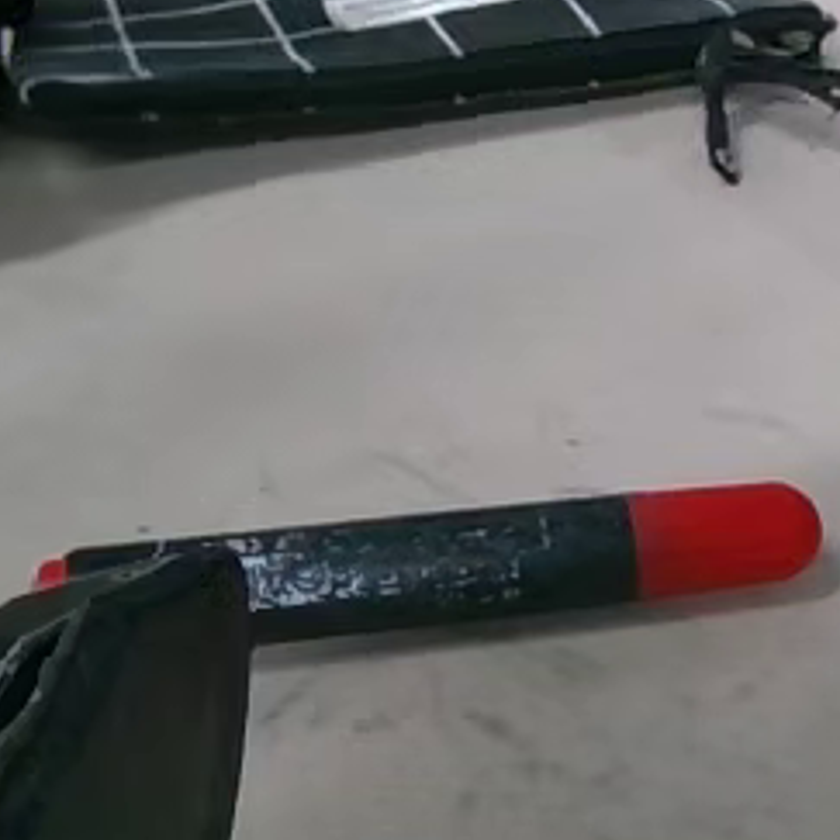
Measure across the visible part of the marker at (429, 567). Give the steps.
True size: about 1.7 cm
Opposite edges: (424, 517), (435, 623)
Size in pixels = sqrt((435 - 424)^2 + (623 - 517)^2) = 107 px
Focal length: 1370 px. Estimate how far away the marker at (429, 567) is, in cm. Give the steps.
Depth = focal length * true size / size in pixels = 1370 * 1.7 / 107 = 21.8 cm
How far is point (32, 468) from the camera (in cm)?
24.9
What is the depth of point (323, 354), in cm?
27.8
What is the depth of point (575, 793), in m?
0.195
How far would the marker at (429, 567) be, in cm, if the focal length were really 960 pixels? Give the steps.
Depth = focal length * true size / size in pixels = 960 * 1.7 / 107 = 15.3 cm
